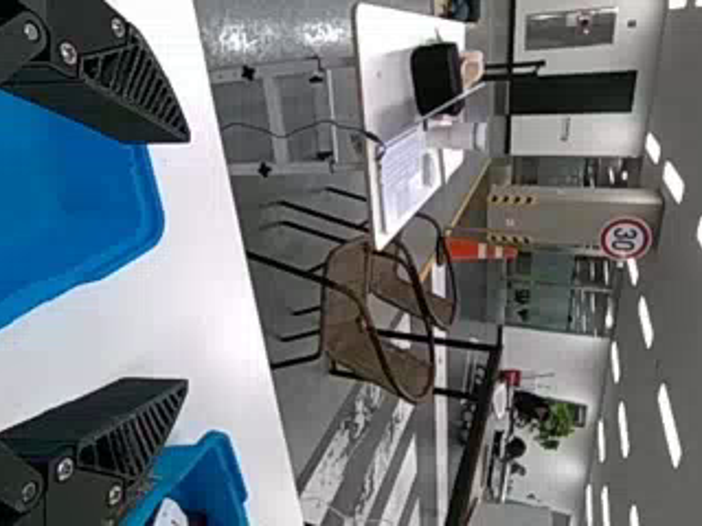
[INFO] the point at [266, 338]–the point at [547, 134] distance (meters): 8.64
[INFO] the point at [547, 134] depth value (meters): 9.12
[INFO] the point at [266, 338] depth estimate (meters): 2.11
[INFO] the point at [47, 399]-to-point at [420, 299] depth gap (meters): 1.55
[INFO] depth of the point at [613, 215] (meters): 7.47
